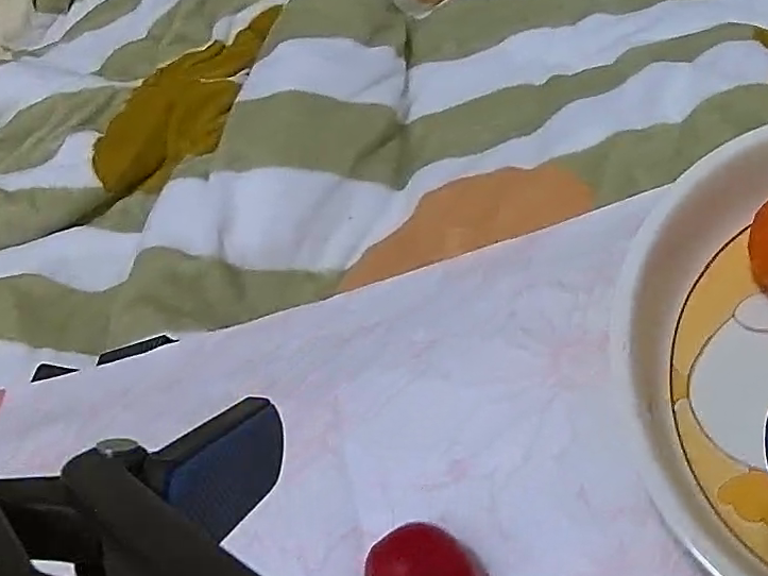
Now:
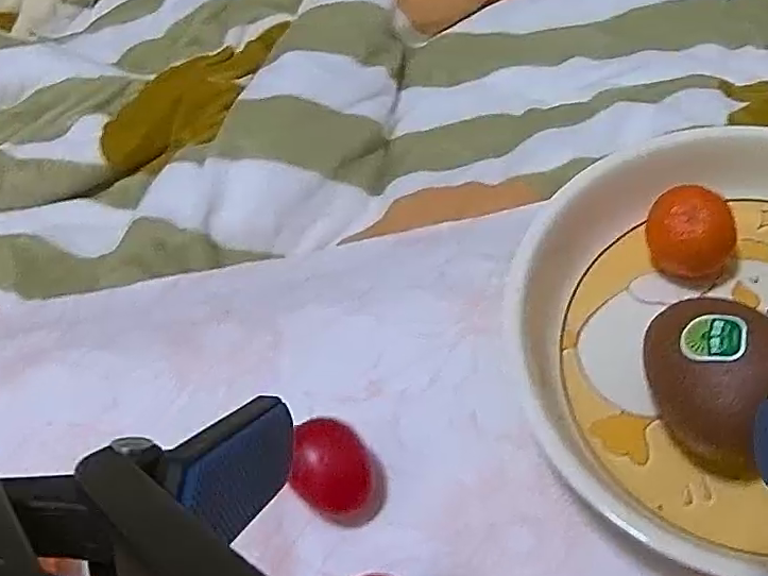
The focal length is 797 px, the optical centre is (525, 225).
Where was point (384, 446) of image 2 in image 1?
[482, 540]
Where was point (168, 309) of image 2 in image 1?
[200, 387]
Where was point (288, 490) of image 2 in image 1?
out of view
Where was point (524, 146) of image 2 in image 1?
[555, 120]
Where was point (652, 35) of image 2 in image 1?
out of view
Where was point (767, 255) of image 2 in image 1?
out of view
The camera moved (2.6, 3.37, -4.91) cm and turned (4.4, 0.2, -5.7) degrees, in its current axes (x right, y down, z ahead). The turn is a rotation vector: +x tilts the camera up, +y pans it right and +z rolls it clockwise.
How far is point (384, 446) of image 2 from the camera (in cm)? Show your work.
In image 1: (482, 540)
Lens distortion: too large to triangulate
Depth by eye ≈ 27.2 cm
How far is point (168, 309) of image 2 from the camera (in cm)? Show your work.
In image 1: (200, 387)
Lens distortion: too large to triangulate
Depth by eye ≈ 32.5 cm
